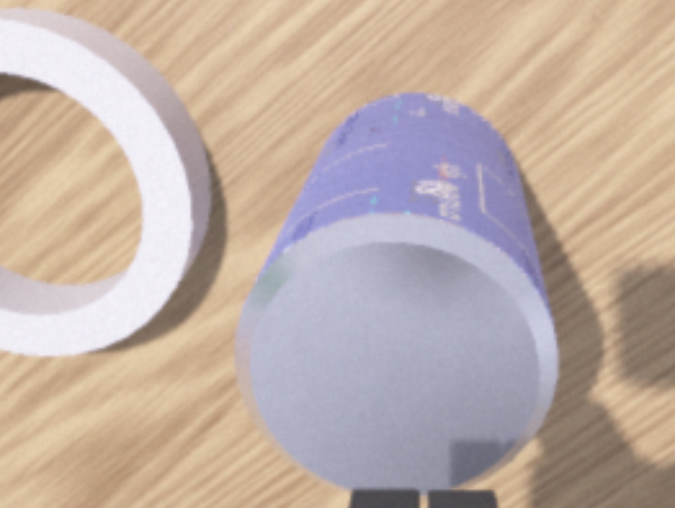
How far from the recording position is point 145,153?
0.899ft

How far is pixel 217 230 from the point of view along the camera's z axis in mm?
306

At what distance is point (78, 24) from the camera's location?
0.281m

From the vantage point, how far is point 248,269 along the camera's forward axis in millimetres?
310

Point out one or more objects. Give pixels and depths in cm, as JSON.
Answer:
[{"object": "can", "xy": [403, 308], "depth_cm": 17.5}]
